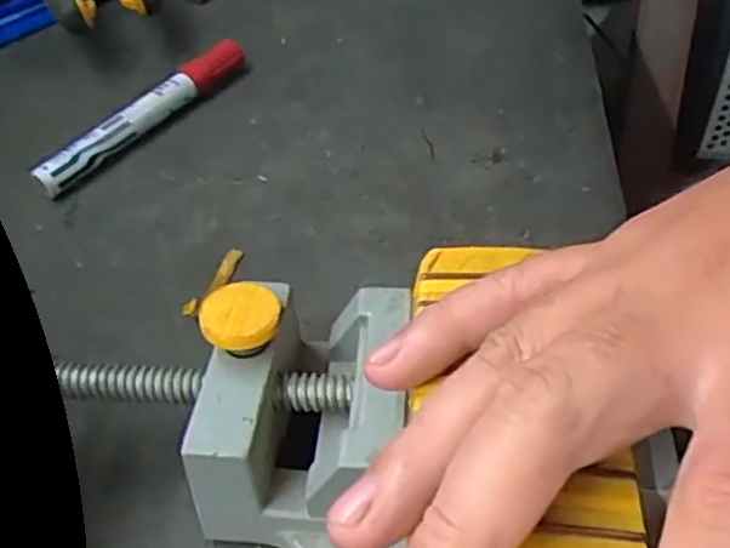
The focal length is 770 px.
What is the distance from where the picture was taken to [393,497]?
0.17 meters

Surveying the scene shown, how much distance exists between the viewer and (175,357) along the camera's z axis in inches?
11.66

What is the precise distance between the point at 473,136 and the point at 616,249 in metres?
0.19

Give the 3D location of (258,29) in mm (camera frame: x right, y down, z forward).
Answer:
(-62, -143, 449)

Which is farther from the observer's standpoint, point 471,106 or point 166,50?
point 166,50

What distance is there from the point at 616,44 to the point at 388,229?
78.6cm

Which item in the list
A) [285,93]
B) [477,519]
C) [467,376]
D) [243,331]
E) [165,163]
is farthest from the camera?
[285,93]

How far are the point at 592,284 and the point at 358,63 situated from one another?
27.3cm

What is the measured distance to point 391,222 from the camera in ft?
1.11

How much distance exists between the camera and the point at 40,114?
0.43 meters

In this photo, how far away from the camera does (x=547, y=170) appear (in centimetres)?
35.8

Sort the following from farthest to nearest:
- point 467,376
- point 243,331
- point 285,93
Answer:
1. point 285,93
2. point 243,331
3. point 467,376

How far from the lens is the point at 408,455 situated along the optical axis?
0.17 metres

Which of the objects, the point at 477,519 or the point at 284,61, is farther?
the point at 284,61

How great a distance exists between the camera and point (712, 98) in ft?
2.73

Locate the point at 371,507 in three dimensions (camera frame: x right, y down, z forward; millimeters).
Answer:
(1, 52, 171)

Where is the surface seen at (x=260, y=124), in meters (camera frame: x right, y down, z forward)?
(-0.054, -0.077, 0.396)

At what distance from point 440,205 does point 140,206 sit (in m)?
0.14

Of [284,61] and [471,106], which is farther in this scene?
[284,61]

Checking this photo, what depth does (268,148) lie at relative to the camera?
0.38 metres

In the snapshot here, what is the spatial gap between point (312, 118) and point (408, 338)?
0.22 meters

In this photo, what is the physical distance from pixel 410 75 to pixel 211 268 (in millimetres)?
164

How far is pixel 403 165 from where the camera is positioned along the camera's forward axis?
1.194ft
